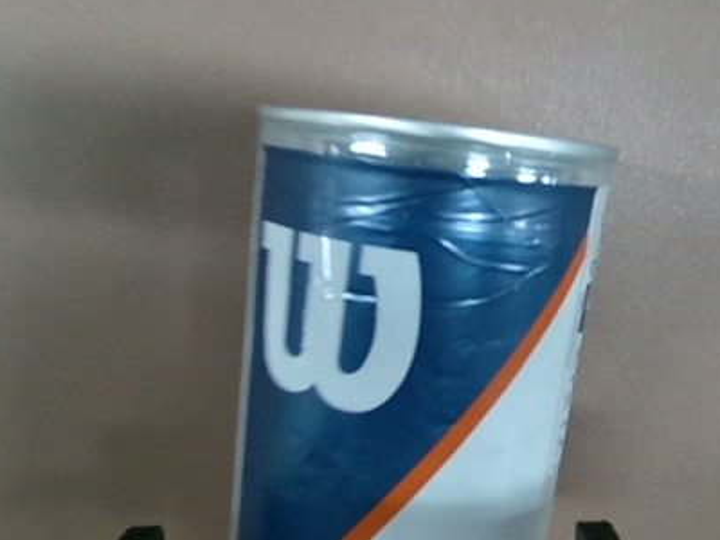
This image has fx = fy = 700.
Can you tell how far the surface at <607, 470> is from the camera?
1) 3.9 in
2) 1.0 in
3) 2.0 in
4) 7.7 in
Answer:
4)
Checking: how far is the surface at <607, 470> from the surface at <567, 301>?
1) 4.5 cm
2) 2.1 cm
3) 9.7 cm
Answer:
3)
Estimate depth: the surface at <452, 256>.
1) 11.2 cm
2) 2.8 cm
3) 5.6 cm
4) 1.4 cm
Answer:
1)
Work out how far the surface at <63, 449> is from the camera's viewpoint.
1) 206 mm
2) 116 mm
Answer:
1)
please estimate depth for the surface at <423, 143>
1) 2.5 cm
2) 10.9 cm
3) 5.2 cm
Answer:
2)
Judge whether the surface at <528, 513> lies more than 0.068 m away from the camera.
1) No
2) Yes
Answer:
2)
